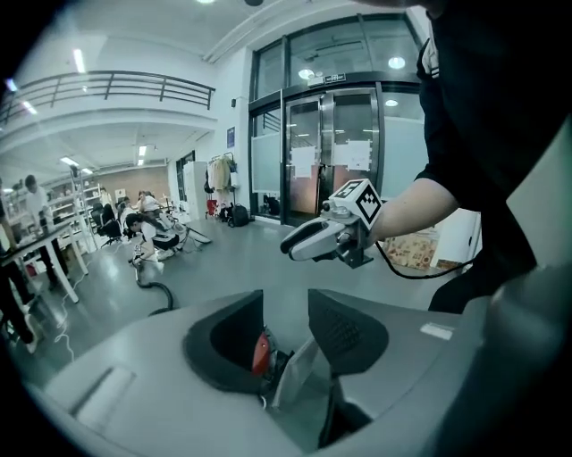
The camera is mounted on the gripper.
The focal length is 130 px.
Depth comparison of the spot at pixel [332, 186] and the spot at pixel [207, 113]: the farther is the spot at pixel [207, 113].
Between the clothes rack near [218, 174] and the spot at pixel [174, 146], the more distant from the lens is the spot at pixel [174, 146].
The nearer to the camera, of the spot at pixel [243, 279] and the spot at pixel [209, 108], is the spot at pixel [243, 279].
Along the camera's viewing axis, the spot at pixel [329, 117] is 1.7 metres out.
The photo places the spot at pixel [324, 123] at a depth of 1.8 metres.
